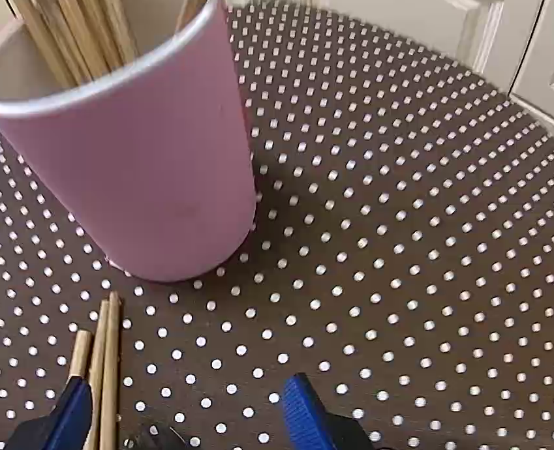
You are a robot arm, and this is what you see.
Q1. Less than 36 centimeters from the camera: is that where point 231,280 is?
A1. Yes.

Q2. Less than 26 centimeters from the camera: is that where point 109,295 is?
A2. Yes.

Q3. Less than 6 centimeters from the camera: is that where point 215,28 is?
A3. No.

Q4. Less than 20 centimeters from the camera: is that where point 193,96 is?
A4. Yes.

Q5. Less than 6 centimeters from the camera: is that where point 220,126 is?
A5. No.

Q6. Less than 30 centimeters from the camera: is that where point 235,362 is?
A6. Yes.

